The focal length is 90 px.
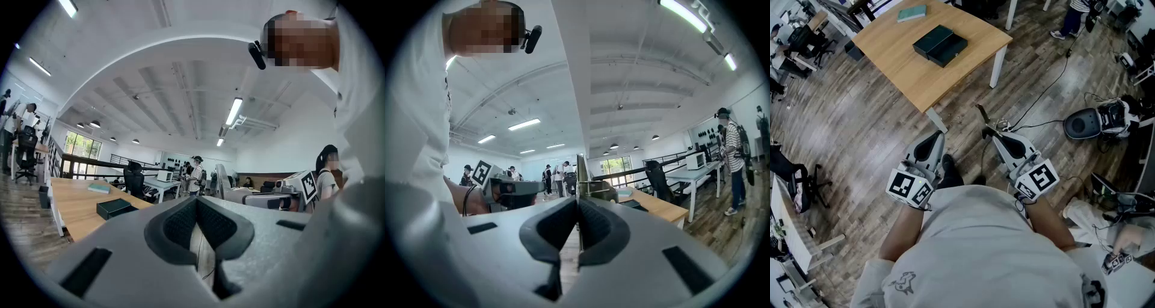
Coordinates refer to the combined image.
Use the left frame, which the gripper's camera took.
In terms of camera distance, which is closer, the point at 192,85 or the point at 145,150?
the point at 192,85

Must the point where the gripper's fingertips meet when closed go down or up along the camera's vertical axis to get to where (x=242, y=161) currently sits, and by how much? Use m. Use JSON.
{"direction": "down", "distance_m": 0.488}

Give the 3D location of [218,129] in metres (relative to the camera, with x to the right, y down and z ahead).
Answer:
(1.311, -1.238, 4.697)

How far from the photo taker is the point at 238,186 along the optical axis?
176.65 inches

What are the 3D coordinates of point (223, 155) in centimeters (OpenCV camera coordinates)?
(198.1, 23.3, 597.2)

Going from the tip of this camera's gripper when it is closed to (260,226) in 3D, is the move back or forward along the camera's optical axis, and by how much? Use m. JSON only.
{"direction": "back", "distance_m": 0.068}

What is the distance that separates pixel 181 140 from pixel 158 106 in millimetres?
2910

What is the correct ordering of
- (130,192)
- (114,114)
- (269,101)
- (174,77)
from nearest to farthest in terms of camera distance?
(130,192), (269,101), (174,77), (114,114)

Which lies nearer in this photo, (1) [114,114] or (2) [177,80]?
(2) [177,80]

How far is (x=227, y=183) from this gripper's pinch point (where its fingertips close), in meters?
0.10

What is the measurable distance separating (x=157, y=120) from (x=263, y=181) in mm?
6195

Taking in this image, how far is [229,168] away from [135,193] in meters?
5.62

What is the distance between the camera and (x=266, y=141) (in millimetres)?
2888

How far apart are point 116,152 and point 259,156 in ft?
31.80

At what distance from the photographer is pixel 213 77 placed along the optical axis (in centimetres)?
193.9

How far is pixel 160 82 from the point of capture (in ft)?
7.94

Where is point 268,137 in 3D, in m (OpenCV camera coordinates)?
(2.782, -0.565, 2.788)

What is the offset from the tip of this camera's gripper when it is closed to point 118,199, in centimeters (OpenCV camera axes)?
(-65.3, 35.7, 49.0)

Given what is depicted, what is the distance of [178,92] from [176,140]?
3.80 m

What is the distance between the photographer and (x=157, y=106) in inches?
149.94

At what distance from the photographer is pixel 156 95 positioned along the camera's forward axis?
2.92 meters

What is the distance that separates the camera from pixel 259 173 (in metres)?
3.07

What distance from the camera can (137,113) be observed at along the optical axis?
176.02 inches

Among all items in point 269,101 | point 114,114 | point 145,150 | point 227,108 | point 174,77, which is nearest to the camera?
point 269,101

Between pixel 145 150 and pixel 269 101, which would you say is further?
pixel 145 150

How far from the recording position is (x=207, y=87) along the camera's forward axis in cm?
231.8

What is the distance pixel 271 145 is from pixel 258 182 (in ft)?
5.05
